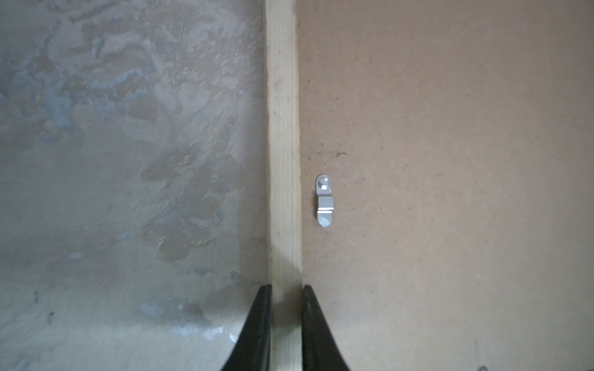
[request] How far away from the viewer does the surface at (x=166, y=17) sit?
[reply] 4 in
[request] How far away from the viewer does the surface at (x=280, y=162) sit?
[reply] 4 in
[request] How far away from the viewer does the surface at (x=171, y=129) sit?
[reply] 4 in
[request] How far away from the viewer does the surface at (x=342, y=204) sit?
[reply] 5 in
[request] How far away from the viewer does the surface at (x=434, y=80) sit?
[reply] 5 in
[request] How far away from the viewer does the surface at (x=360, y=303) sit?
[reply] 5 in
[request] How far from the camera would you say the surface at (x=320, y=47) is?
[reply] 4 in
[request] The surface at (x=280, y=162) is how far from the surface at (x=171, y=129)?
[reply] 2 in
